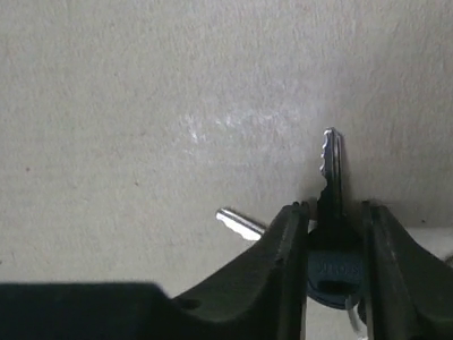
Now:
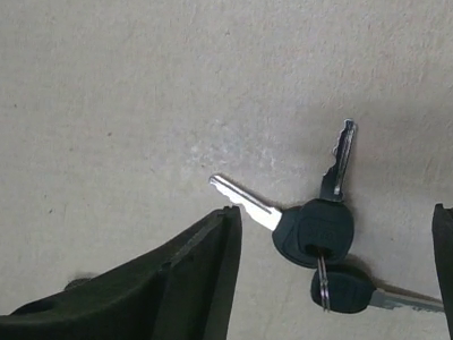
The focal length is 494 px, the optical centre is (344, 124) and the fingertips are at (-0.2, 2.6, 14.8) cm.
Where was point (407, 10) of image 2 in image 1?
out of view
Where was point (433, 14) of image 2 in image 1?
out of view
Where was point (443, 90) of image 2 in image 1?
[385, 36]
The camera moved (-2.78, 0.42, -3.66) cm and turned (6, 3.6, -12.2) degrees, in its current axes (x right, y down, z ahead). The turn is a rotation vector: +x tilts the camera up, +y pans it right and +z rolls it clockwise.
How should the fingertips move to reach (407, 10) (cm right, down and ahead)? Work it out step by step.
Same point in image 1: out of view, so can't triangulate
Estimated depth ≈ 16.3 cm
Right of the camera = (x - centre x) × depth / focal length = (407 - 344) × 16.3 / 494 = 2.1 cm
Down from the camera = (y - centre y) × depth / focal length = (10 - 124) × 16.3 / 494 = -3.8 cm
From the fingertips = (right, down, depth) - fingertips = (2.1, -3.8, 16.3) - (-0.2, 2.6, 14.8) = (2.3, -6.4, 1.5) cm
Between the fingers? no
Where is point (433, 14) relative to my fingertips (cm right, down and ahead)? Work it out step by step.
Same point in image 1: out of view, so can't triangulate
Estimated depth ≈ 16.2 cm
Right of the camera = (x - centre x) × depth / focal length = (433 - 344) × 16.2 / 494 = 2.9 cm
Down from the camera = (y - centre y) × depth / focal length = (14 - 124) × 16.2 / 494 = -3.6 cm
From the fingertips = (right, down, depth) - fingertips = (2.9, -3.6, 16.2) - (-0.2, 2.6, 14.8) = (3.1, -6.2, 1.4) cm
Between the fingers? no
